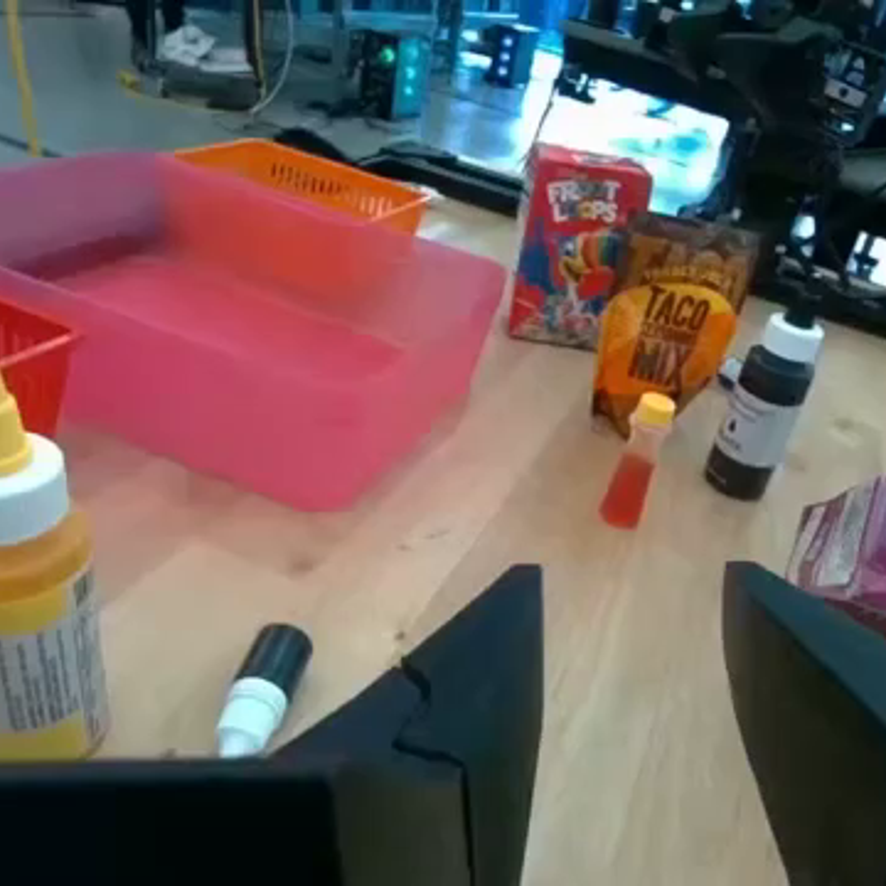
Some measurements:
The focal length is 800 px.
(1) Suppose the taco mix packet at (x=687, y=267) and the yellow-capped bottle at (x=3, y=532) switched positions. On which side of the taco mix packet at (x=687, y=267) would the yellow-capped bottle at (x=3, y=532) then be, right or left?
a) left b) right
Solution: b
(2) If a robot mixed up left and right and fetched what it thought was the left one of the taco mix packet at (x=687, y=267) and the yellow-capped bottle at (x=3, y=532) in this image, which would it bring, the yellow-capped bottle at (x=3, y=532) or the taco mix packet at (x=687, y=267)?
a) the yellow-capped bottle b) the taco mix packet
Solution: b
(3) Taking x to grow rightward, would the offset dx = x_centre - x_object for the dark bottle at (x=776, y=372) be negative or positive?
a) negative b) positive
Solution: a
